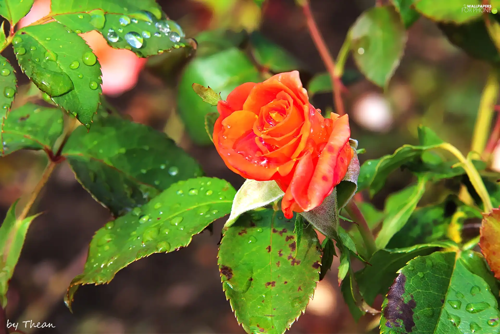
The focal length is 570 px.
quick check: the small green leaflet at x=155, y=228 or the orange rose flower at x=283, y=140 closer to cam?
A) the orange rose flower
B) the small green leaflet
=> A
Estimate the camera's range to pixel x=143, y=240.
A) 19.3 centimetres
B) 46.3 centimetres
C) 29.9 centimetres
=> A
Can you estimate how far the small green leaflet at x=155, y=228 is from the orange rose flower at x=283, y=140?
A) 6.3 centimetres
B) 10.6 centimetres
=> A
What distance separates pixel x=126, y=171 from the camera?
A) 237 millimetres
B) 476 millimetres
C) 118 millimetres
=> A
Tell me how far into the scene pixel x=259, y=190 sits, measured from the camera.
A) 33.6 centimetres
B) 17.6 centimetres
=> B
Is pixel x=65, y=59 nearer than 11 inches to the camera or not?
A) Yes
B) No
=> A
